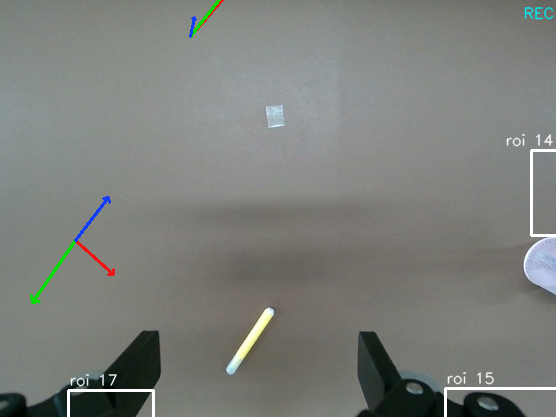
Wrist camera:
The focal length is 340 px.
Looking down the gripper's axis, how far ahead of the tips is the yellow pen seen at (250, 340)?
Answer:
36.1 centimetres
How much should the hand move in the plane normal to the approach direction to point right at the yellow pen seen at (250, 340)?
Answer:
3.9 centimetres to the left and 17.5 centimetres down
